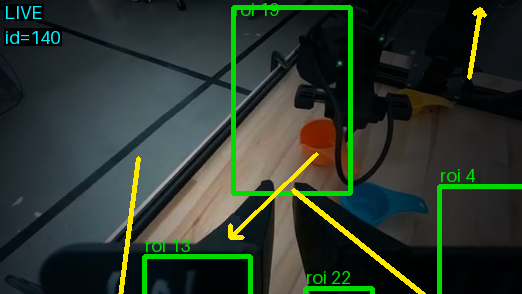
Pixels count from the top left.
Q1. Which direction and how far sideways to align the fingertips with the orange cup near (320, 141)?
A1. 10.5 centimetres to the right

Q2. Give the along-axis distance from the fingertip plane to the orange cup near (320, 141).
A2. 40.9 centimetres

